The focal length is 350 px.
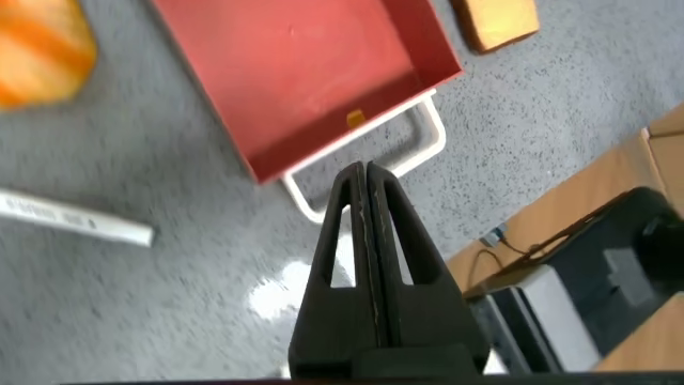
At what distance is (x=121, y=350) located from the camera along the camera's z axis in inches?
10.40

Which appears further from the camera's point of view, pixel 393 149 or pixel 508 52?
pixel 508 52

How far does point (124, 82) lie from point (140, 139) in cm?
4.6

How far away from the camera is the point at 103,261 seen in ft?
0.86

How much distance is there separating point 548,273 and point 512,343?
0.10 m

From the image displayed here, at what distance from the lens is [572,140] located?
399 millimetres

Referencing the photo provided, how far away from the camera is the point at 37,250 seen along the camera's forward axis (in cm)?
25.0

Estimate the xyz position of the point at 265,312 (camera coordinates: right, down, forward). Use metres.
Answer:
(-0.060, 0.105, 0.297)

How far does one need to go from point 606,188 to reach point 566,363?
5.123ft

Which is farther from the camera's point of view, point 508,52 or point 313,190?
point 508,52

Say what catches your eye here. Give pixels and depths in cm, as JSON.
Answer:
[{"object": "white marker", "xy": [75, 217], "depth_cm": 24.5}]

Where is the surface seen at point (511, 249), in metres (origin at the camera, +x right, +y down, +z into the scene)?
(0.735, 0.244, 1.435)

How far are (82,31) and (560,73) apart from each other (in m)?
0.46

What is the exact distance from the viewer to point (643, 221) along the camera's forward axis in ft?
1.47

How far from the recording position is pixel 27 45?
213 millimetres

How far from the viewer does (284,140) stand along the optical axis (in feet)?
0.99

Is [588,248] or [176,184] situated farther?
[588,248]

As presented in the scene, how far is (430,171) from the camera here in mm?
344
